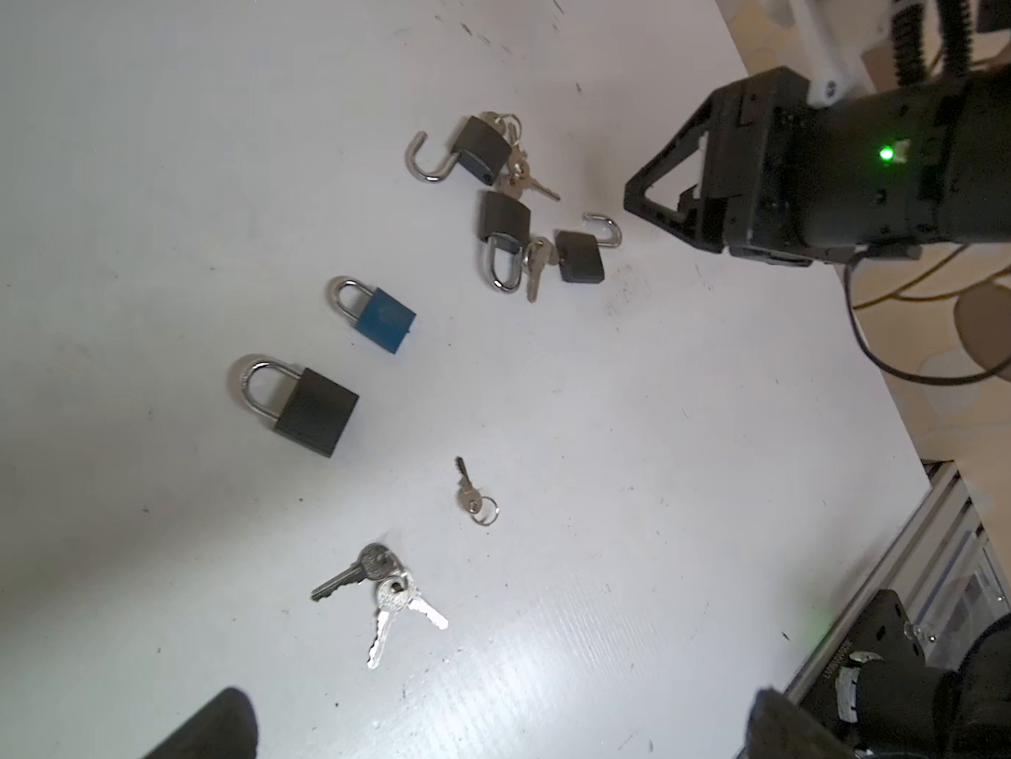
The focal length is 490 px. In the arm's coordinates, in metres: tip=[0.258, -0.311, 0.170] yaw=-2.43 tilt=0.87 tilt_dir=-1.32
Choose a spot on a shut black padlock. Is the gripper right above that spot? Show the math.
Shut black padlock: pixel (312, 412)
Where the gripper would land: (341, 648)
Gap right in the picture ≈ -0.024 m
Gap up in the picture ≈ 0.097 m
Picture right, in the arm's axes = (cos(yaw), sin(yaw)) = (cos(-2.43), sin(-2.43)) = (-0.757, -0.653)
Picture up, in the arm's axes = (-sin(yaw), cos(yaw)) = (0.653, -0.757)
Move = gap right × picture right + gap up × picture up = -0.024 × (-0.757, -0.653) + 0.097 × (0.653, -0.757) = (0.082, -0.058) m
Target = tip + move = (0.258, -0.311) + (0.082, -0.058) = (0.340, -0.369) m
Distance to move = √(0.082² + (-0.058)²) = 0.100 m
Lined up (within 0.02 m)? 0.100 ≥ 0.02, so no
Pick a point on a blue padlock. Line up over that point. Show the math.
Blue padlock: pixel (386, 319)
Where the gripper would land: (341, 648)
Gap right in the picture ≈ 0.007 m
Gap up in the picture ≈ 0.150 m
Picture right, in the arm's axes = (cos(yaw), sin(yaw)) = (cos(-2.43), sin(-2.43)) = (-0.757, -0.653)
Picture up, in the arm's axes = (-sin(yaw), cos(yaw)) = (0.653, -0.757)
Move = gap right × picture right + gap up × picture up = 0.007 × (-0.757, -0.653) + 0.150 × (0.653, -0.757) = (0.093, -0.118) m
Target = tip + move = (0.258, -0.311) + (0.093, -0.118) = (0.351, -0.429) m
Distance to move = √(0.093² + (-0.118)²) = 0.150 m
Lined up before the move (within 0.02 m)? 0.150 ≥ 0.02, so no
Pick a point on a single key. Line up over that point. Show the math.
Single key: pixel (468, 491)
Where the gripper would land: (341, 648)
Gap right in the picture ≈ 0.061 m
Gap up in the picture ≈ 0.072 m
Picture right, in the arm's axes = (cos(yaw), sin(yaw)) = (cos(-2.43), sin(-2.43)) = (-0.757, -0.653)
Picture up, in the arm's axes = (-sin(yaw), cos(yaw)) = (0.653, -0.757)
Move = gap right × picture right + gap up × picture up = 0.061 × (-0.757, -0.653) + 0.072 × (0.653, -0.757) = (0.001, -0.094) m
Target = tip + move = (0.258, -0.311) + (0.001, -0.094) = (0.259, -0.405) m
Distance to move = √(0.001² + (-0.094)²) = 0.094 m
Lined up before the move (within 0.02 m)? 0.094 ≥ 0.02, so no
